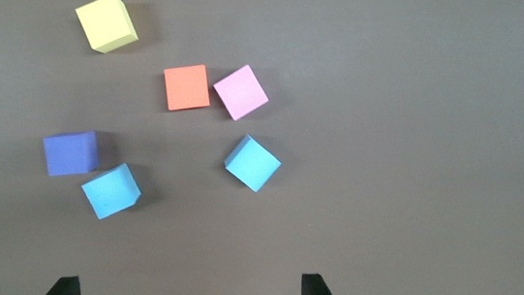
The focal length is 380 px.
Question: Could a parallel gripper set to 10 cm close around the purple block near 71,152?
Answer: yes

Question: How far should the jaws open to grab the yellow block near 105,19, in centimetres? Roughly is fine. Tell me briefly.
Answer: Probably around 7 cm.

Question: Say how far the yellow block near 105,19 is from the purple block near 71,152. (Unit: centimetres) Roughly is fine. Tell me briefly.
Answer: Approximately 20 cm.

